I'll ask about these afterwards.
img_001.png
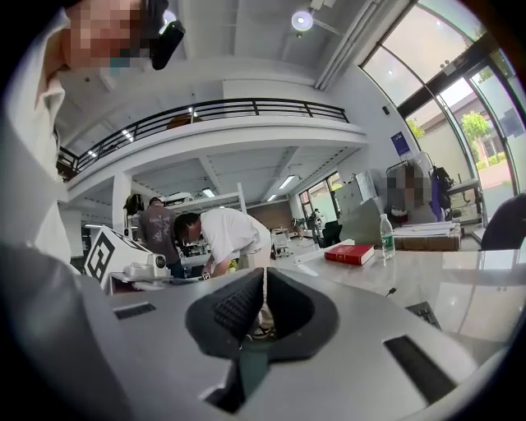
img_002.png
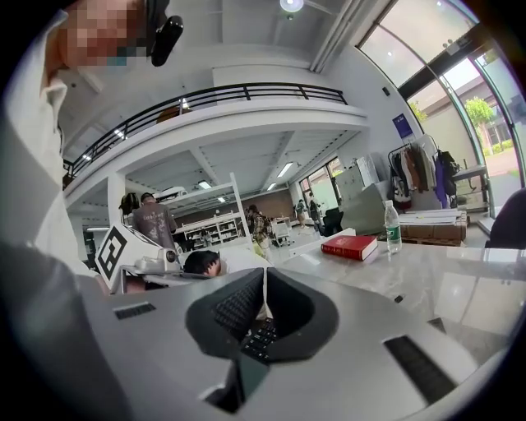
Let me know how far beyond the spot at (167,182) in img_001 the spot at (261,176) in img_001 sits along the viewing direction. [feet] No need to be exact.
roughly 4 feet

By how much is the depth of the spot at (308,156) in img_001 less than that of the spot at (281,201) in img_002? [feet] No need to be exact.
6 feet

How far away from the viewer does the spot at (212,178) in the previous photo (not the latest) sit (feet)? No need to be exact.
roughly 10 feet

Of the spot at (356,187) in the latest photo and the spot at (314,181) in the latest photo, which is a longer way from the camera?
the spot at (314,181) in the latest photo

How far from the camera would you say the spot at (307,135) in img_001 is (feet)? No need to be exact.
roughly 7 feet

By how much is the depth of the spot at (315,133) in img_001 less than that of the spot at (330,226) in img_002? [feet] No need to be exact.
2 feet

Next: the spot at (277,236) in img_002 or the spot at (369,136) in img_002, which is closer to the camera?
the spot at (369,136) in img_002

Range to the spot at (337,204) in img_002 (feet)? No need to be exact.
roughly 14 feet

